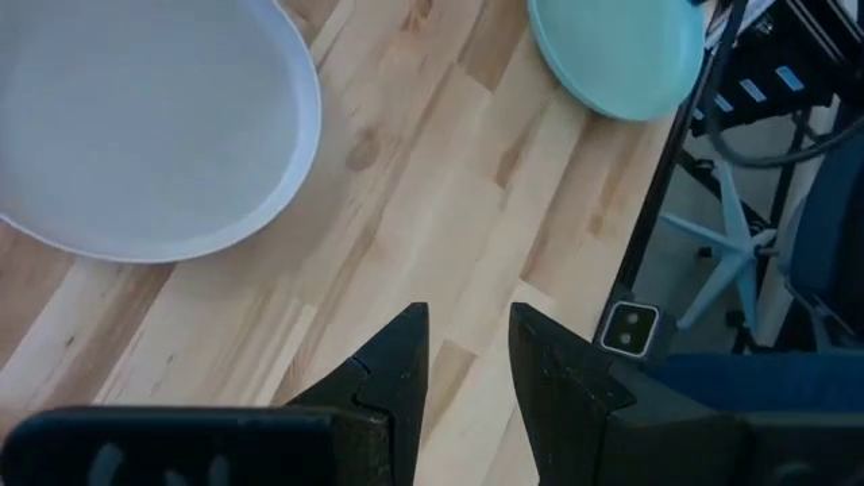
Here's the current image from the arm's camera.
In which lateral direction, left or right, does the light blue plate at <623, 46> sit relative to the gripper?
right

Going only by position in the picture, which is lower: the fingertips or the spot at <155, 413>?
the spot at <155, 413>

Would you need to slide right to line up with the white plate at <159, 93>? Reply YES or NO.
NO

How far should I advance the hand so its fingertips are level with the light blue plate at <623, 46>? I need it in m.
0.351 m

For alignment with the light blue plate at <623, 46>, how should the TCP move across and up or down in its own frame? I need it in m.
right 0.165 m; up 0.093 m

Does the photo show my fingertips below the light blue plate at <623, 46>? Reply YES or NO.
YES

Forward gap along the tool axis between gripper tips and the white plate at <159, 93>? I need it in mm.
176 mm

